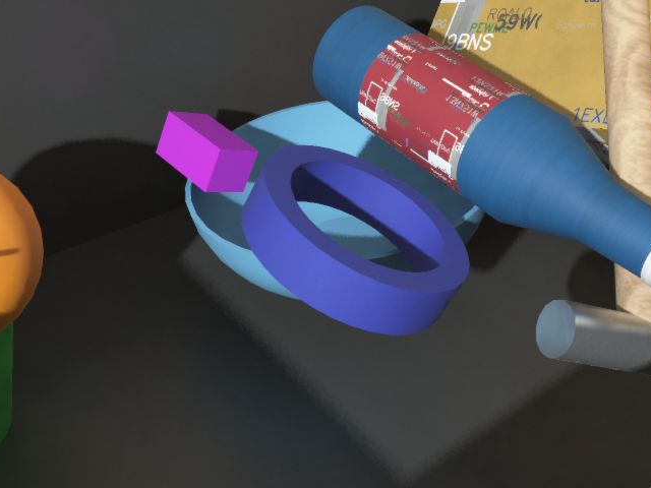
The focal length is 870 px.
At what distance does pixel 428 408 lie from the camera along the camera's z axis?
467 mm

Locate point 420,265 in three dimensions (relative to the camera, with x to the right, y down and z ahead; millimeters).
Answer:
(44, 10, 403)

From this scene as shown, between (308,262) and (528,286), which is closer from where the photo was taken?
(308,262)

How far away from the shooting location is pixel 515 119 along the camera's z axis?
1.326 feet

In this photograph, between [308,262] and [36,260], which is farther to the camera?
[36,260]

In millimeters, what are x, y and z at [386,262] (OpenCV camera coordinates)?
(30, 9, 425)

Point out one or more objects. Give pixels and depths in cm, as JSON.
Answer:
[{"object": "block", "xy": [206, 151], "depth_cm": 47.0}, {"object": "hammer", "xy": [638, 305], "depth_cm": 40.3}, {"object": "bottle", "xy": [498, 147], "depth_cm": 40.2}]

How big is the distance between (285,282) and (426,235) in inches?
3.40

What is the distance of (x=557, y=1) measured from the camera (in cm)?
50.8

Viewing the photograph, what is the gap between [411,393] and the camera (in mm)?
474

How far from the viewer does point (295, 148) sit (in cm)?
39.5

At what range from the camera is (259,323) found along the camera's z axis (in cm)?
51.1

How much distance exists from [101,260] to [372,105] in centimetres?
20.7

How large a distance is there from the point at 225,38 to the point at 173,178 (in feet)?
0.326

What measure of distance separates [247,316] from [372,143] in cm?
14.2

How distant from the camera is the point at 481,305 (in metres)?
0.535

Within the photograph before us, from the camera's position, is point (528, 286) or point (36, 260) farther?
point (528, 286)

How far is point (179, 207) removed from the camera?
0.597 metres
